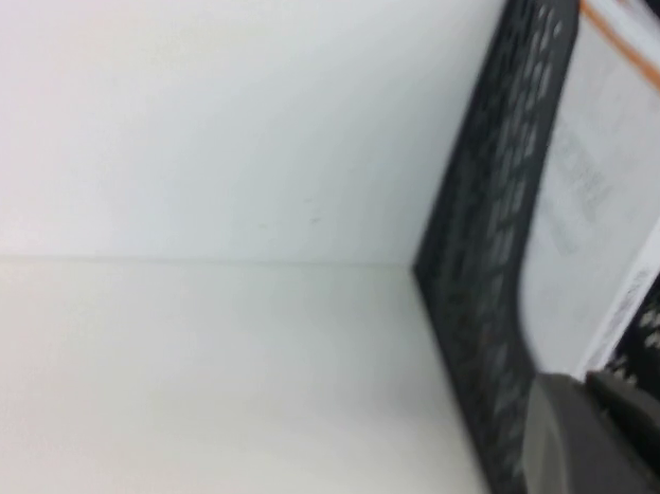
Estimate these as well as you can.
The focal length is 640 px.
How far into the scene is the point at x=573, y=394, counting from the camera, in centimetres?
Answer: 9.9 cm
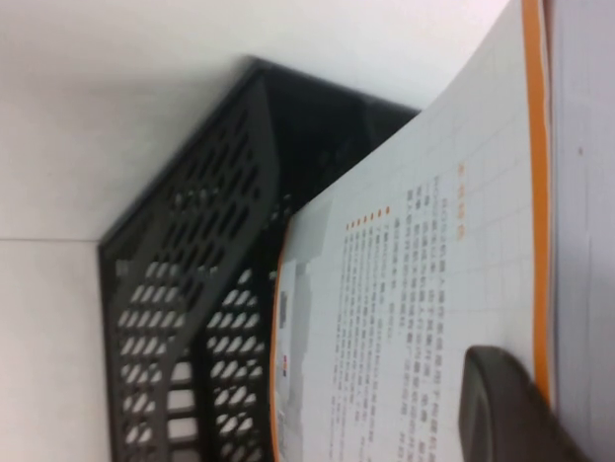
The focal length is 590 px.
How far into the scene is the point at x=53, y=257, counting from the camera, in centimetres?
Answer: 53.9 cm
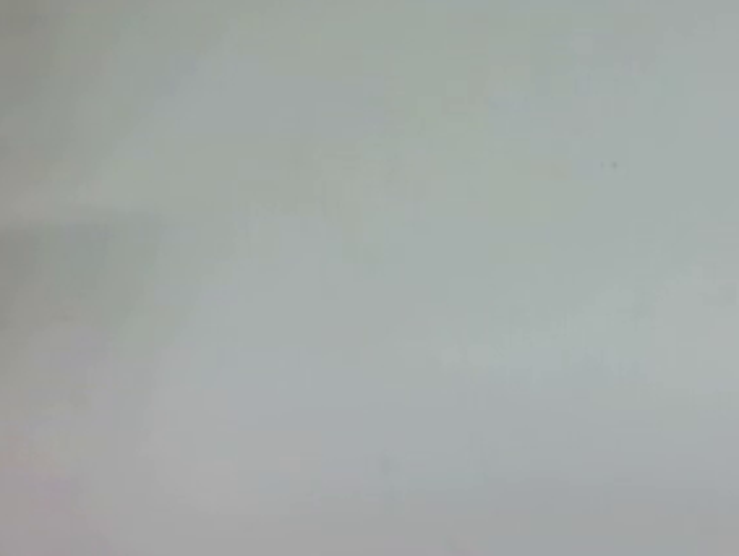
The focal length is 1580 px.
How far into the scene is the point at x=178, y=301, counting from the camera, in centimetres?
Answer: 37.3 cm
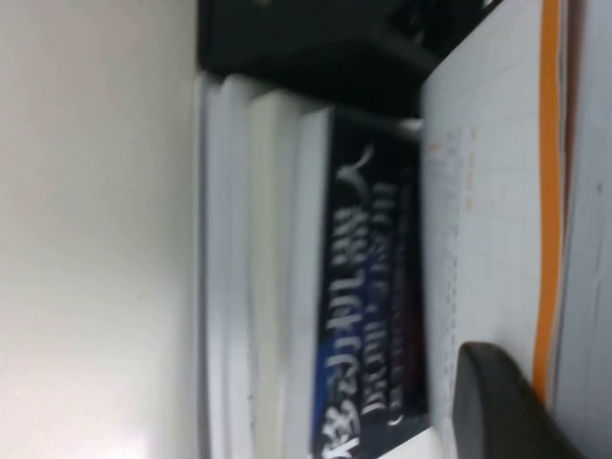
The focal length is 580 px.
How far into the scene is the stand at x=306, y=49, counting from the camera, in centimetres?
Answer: 24.5 cm
